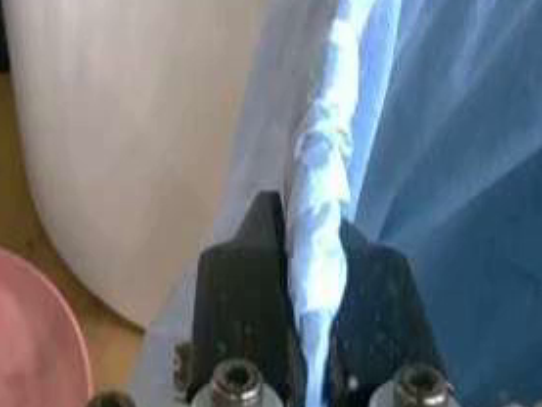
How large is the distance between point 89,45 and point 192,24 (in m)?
0.071

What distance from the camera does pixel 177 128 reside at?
35.1cm

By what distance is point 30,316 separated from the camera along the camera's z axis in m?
0.459

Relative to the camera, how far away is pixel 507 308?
267 mm

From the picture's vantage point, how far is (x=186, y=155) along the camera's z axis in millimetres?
363

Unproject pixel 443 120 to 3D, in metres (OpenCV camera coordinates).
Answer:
(0.061, -0.022, 0.231)

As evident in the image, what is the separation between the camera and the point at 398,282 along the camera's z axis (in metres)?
0.114

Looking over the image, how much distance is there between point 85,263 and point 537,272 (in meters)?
0.328

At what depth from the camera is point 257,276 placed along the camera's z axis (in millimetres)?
113

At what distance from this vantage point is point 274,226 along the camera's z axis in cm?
12.4

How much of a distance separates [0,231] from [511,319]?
0.400m

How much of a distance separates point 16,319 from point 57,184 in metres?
0.083

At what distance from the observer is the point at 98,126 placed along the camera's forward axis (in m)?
0.375

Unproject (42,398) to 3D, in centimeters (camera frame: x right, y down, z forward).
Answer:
(-16.4, 10.4, 44.1)

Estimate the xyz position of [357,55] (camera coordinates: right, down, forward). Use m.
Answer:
(0.018, -0.023, 0.136)

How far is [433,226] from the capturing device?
24.6cm
